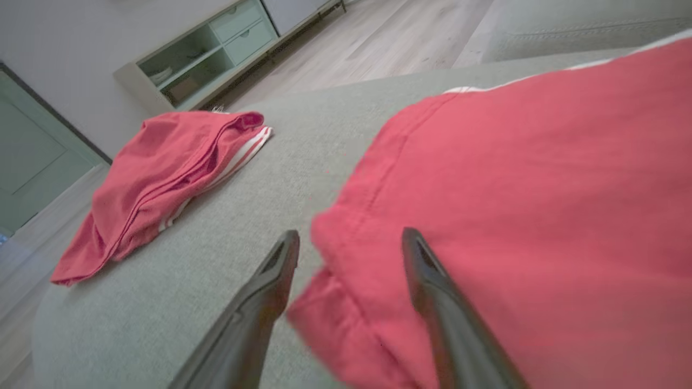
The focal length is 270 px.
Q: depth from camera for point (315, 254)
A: 157 millimeters
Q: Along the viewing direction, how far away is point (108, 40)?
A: 1477 millimeters
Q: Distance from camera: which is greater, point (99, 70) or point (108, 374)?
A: point (99, 70)
